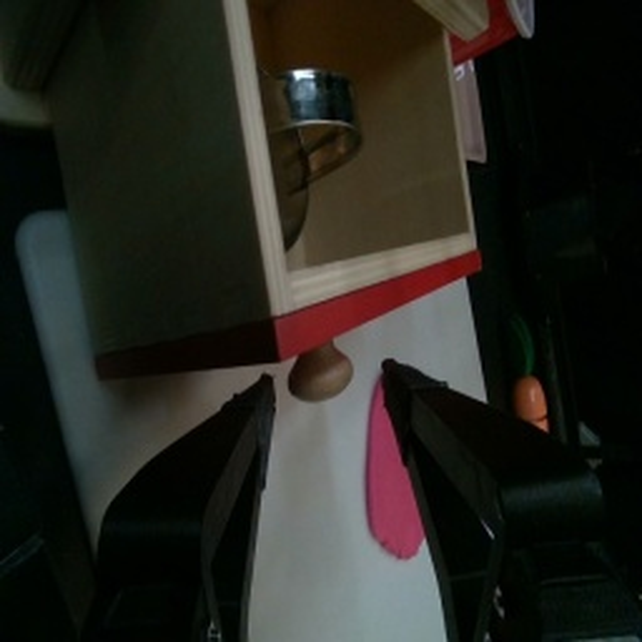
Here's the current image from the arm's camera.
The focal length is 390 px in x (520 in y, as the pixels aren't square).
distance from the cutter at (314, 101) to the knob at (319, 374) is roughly 65mm
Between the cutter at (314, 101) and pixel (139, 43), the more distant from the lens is the cutter at (314, 101).
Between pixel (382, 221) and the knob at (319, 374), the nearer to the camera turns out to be the knob at (319, 374).
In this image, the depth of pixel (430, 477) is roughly 117mm.
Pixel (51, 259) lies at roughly 117mm from the camera.
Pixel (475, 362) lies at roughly 402mm from the camera.
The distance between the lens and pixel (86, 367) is 122mm.
